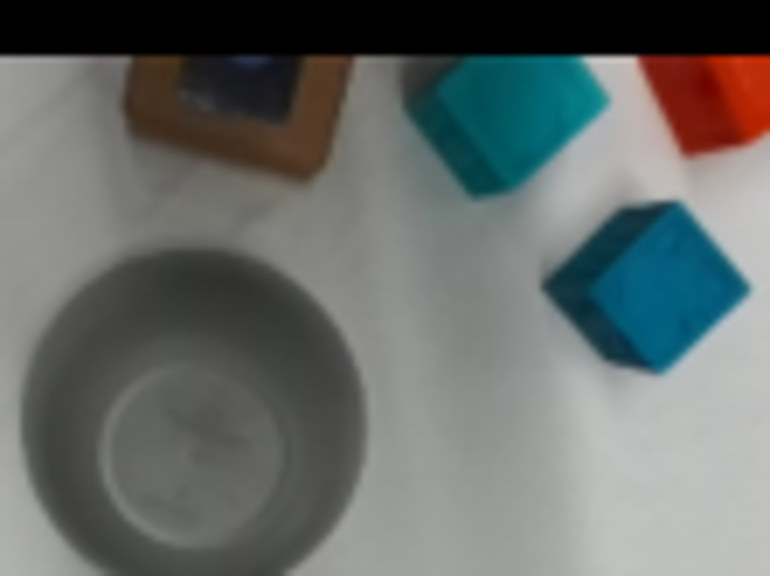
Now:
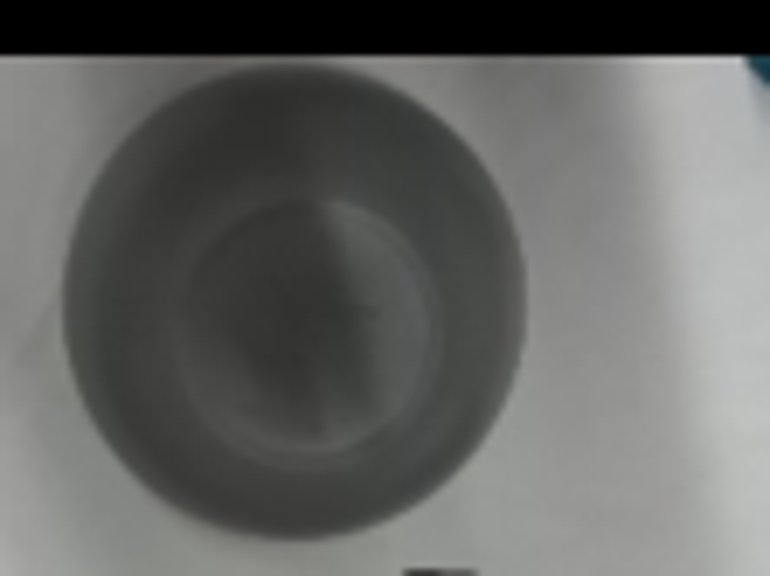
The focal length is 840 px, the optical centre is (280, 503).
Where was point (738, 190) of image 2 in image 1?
[533, 377]
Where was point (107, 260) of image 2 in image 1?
[57, 378]
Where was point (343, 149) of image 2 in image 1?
[240, 320]
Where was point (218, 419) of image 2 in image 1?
[127, 504]
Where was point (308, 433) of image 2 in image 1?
[194, 521]
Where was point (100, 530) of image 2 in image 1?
out of view
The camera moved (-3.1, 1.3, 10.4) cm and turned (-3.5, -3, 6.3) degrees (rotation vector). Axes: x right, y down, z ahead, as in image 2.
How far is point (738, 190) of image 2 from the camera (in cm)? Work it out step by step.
Match in image 1: (533, 377)
Lens distortion: small
With the camera's turn undone = (533, 377) rotated by (3.5, 3, -6.3) degrees = (566, 291)
Parallax in x = 566 - 738 = -172 px
Pixels from centre = 566 - 280 = 286 px
Depth = (focal length * move right - pixels from centre * move ahead) / parallax = (840 * (-3.1) - 286 * 10.4) / (-172) = (-2604 - 2974.4) / (-172) = -5578.4 / (-172) = 32.4 cm
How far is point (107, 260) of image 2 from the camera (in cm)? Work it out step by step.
Match in image 1: (57, 378)
Lens distortion: small
With the camera's turn undone = (57, 378) rotated by (3.5, 3, -6.3) degrees = (86, 350)
Parallax in y = 350 - 260 = 90 px
Pixels from centre = 350 - 503 = -153 px
Depth = (focal length * move down - pixels from centre * move ahead) / parallax = (840 * 1.3 - (-153) * 10.4) / 90 = (1092 - (-1591.2)) / 90 = 2683.2 / 90 = 29.8 cm
